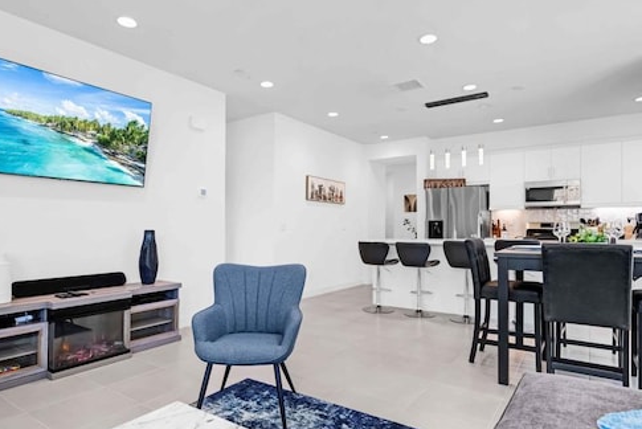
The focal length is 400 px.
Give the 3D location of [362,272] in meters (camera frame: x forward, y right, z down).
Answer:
(7.80, 0.81, 1.14)

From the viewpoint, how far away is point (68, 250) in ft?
11.2

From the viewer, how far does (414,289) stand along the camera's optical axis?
528cm

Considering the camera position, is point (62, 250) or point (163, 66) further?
point (163, 66)

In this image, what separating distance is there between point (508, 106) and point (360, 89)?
2200 millimetres

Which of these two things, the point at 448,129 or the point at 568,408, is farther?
the point at 448,129

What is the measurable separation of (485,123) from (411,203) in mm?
2986

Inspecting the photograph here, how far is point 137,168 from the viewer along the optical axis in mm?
3897

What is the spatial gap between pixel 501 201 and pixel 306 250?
11.1 ft

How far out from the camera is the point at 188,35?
138 inches

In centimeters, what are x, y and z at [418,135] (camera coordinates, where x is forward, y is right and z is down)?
(724, 177, -142)

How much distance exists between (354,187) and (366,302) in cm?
255

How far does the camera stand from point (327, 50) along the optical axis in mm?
3808

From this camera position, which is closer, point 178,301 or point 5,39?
point 5,39

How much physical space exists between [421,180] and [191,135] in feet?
14.1

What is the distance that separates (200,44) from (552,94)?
4.23 meters

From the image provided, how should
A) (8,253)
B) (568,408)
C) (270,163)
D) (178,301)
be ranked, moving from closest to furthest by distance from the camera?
(568,408) → (8,253) → (178,301) → (270,163)

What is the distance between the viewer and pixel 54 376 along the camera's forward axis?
2.87 meters

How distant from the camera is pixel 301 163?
633cm

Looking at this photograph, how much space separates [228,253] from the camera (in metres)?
6.36

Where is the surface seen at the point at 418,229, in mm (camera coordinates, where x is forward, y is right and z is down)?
(7288, 1795, 285)

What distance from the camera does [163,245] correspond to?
4.23 metres

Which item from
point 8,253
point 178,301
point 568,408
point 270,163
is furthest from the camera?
point 270,163
